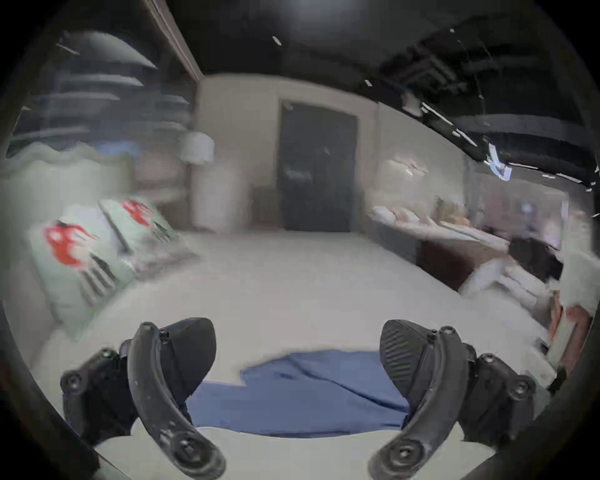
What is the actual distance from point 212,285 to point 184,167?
232.2 cm

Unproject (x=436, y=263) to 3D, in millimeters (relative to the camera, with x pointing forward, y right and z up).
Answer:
(1487, 1417, -251)

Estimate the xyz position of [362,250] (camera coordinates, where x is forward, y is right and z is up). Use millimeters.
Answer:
(1120, 410, -68)

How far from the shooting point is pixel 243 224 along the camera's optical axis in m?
2.756

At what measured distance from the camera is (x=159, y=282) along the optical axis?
1.750 ft

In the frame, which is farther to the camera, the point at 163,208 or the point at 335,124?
the point at 335,124

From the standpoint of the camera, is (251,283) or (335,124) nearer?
(251,283)

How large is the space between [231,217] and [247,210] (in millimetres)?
275

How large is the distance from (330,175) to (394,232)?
1.410 m

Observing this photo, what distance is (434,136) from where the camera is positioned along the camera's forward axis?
3.020 meters

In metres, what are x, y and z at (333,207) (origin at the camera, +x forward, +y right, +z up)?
(3.036, 0.584, 0.573)

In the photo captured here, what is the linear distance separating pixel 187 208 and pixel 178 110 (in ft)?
4.684

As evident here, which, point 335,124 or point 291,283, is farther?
point 335,124

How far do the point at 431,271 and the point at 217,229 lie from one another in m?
2.984

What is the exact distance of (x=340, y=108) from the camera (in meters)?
2.508

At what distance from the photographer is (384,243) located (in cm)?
241.9

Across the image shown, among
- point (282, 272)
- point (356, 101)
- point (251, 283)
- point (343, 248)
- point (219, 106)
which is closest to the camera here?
point (251, 283)

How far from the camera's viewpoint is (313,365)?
1.065ft

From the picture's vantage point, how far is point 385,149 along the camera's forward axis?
2.894m

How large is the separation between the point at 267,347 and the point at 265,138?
9.199 ft

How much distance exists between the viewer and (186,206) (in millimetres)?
2216

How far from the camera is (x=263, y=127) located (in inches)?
93.52

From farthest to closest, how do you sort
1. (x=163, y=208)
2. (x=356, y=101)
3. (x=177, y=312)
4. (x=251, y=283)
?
(x=356, y=101) > (x=163, y=208) > (x=251, y=283) > (x=177, y=312)
